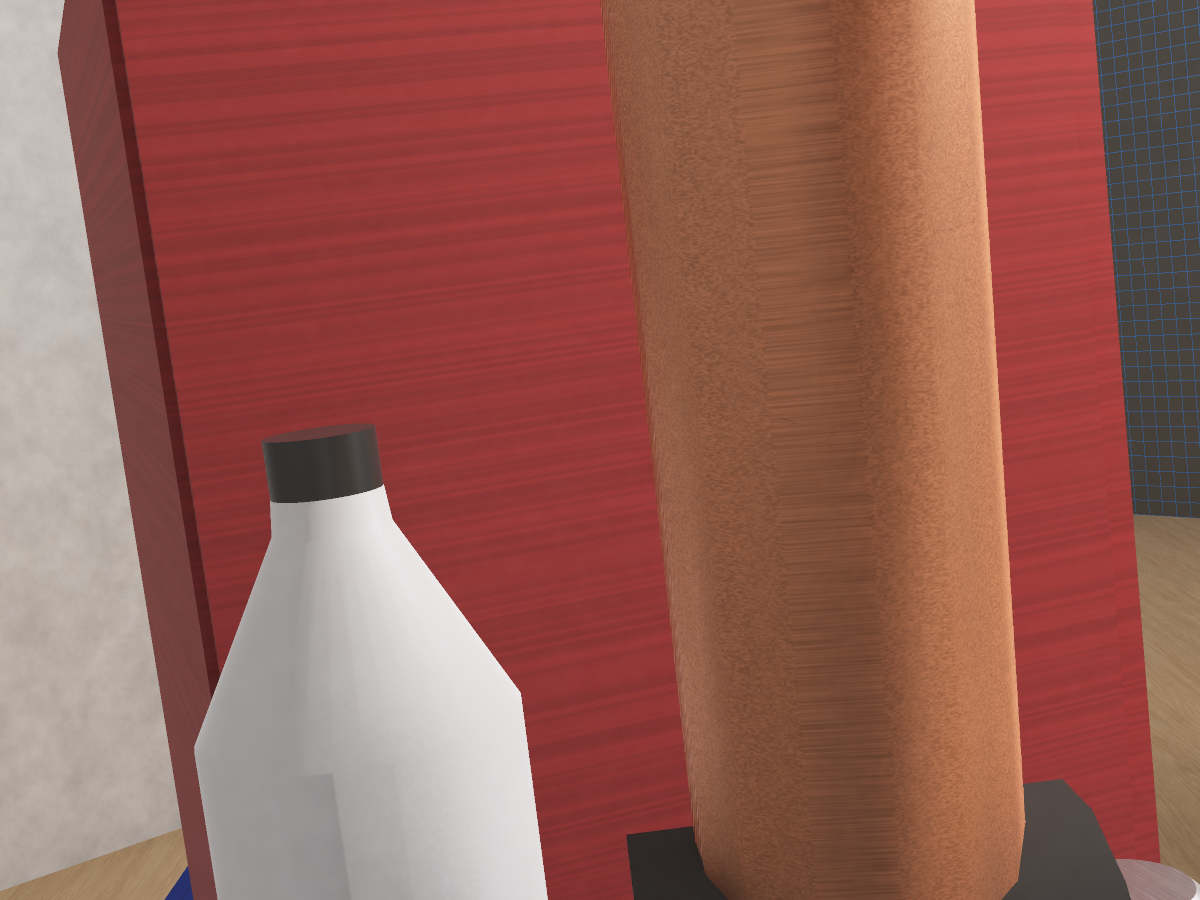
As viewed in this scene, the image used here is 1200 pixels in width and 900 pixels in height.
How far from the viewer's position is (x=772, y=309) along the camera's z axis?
303 millimetres

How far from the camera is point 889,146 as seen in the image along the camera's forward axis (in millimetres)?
297

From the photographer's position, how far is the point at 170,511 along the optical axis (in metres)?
0.53

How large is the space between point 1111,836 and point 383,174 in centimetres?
35.3

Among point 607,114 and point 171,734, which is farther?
point 171,734

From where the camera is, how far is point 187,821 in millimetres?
756

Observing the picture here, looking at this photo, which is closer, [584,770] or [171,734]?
[584,770]

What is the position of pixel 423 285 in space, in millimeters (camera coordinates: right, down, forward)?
(-53, -50, 491)

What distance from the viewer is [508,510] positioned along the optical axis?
1.659ft

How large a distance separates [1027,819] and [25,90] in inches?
104.80

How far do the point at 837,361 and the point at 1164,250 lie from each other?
436.9cm

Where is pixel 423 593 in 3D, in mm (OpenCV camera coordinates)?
(-46, 37, 423)

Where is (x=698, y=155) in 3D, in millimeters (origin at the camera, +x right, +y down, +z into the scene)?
(18, -55, 302)

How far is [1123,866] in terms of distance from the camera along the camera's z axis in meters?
0.52

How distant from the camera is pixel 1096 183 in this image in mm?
574

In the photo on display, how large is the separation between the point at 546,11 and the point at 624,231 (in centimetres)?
7.1

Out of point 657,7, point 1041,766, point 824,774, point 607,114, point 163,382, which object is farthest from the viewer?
point 1041,766

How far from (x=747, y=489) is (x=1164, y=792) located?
7.950ft

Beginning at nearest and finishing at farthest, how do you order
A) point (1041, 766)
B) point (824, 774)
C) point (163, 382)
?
point (824, 774) → point (163, 382) → point (1041, 766)

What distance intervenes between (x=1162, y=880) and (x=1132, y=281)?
421.1 cm

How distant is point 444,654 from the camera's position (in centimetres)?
41.7

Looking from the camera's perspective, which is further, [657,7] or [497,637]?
[497,637]

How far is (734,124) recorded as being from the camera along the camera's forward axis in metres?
0.30
